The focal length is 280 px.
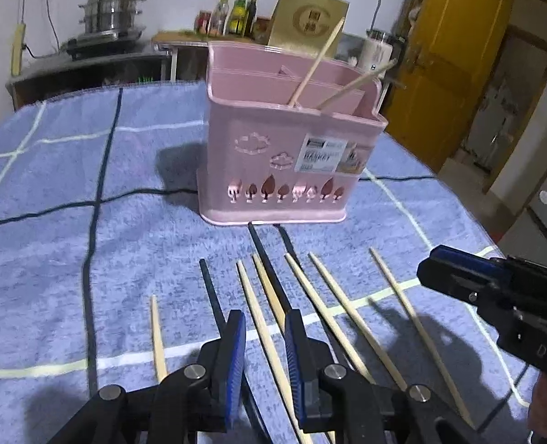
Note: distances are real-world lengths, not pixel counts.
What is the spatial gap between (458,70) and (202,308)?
1944 mm

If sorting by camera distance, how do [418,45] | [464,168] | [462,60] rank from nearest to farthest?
1. [418,45]
2. [462,60]
3. [464,168]

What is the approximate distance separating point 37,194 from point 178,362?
23.2 cm

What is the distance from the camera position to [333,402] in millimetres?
65

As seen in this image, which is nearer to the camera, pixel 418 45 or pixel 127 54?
pixel 127 54

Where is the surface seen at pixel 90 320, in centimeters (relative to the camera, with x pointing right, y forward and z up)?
(-12.1, 14.7, -6.3)

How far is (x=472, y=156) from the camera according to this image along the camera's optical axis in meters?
2.969

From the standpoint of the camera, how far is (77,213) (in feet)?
0.682

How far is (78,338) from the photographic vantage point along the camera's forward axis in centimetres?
13.6

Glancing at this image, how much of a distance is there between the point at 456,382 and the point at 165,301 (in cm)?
24.0

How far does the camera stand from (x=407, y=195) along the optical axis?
1.144 ft

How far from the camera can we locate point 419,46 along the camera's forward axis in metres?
1.129

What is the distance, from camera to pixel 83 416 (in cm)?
4.7

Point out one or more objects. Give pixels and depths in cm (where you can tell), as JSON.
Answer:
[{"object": "caddy", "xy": [289, 156], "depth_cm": 21.4}, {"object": "table", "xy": [21, 247]}]

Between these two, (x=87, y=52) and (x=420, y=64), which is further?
(x=420, y=64)

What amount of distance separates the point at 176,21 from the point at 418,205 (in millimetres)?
1473

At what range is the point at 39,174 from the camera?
234 mm

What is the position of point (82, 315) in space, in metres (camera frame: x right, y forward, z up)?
(-0.129, 0.147, -0.060)
